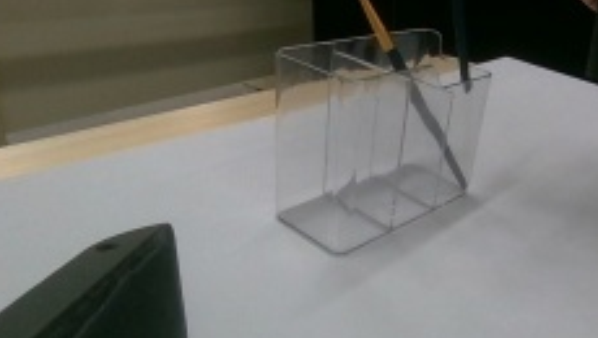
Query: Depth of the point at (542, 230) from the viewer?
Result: About 33.8cm from the camera.
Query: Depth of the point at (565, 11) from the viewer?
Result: About 123.0cm from the camera.
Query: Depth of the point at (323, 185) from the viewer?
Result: About 30.5cm from the camera.
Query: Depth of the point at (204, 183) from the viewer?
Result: About 38.2cm from the camera.
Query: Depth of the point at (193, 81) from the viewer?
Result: About 184.0cm from the camera.
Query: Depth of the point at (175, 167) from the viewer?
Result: About 40.1cm from the camera.
